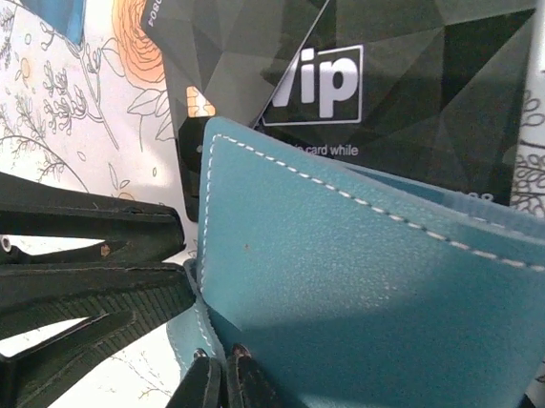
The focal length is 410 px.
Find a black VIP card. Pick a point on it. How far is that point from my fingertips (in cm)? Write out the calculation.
Where the fingertips would meet: at (229, 378), depth ≈ 9.5 cm
Black VIP card: at (397, 102), depth ≈ 7.8 cm
Forward = object depth - fingertip depth = 7.8 - 9.5 = -1.7 cm
Right of the fingertips ≈ 3.2 cm
Down from the fingertips ≈ -5.9 cm
Distance = sqrt(forward^2 + right^2 + down^2) = sqrt((-1.7)^2 + 3.2^2 + (-5.9)^2) = 6.9 cm
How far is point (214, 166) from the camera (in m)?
0.089
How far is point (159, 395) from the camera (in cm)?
17.2
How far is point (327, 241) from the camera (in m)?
0.071
